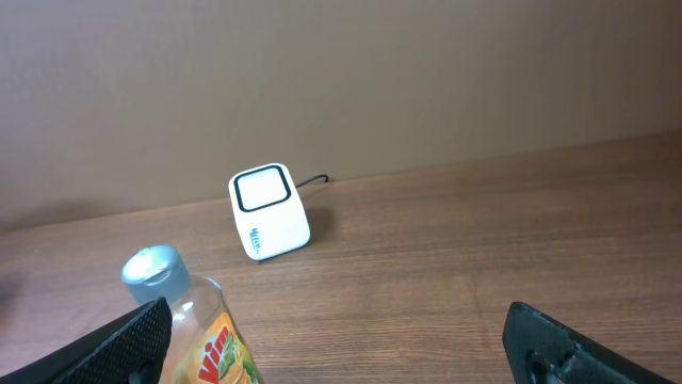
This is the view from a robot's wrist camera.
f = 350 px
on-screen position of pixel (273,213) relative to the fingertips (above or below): above
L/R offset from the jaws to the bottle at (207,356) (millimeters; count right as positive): -79
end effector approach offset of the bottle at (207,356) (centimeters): 7
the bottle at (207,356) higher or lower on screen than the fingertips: lower
